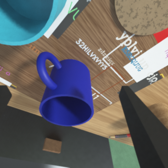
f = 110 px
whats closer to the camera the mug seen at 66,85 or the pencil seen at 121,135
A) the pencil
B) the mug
B
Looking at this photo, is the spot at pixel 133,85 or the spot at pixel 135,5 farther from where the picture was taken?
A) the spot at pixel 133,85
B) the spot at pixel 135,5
A
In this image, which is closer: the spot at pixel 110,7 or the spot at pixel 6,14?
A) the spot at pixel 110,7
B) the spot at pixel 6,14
B
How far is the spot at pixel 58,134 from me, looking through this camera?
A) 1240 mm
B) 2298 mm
B
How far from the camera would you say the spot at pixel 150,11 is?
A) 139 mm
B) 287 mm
A
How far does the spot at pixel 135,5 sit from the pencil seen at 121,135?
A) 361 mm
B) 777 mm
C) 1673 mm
A
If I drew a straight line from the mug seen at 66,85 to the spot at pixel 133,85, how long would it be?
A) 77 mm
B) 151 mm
B
